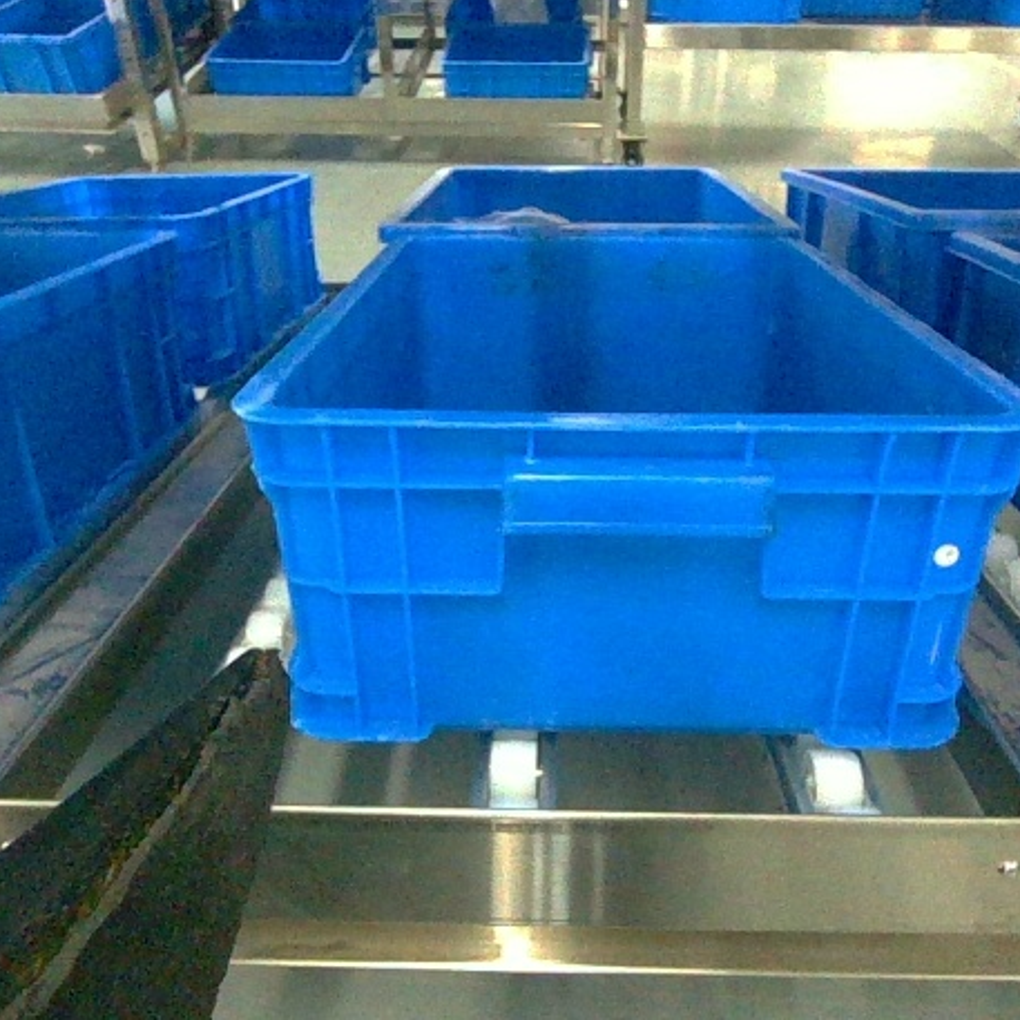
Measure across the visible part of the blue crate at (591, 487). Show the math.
True size: about 29.3 cm
Edge pixels: (261, 484), (1008, 493)
Size in pixels = sqrt((1008 - 261)^2 + (493 - 484)^2) = 747 px
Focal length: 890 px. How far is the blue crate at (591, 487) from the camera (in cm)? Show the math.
Distance = focal length * true size / size in pixels = 890 * 29.3 / 747 = 34.9 cm
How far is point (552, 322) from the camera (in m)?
0.739
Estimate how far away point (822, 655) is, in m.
0.383
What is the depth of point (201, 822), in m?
0.080
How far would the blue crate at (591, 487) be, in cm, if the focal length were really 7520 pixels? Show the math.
Distance = focal length * true size / size in pixels = 7520 * 29.3 / 747 = 295.0 cm
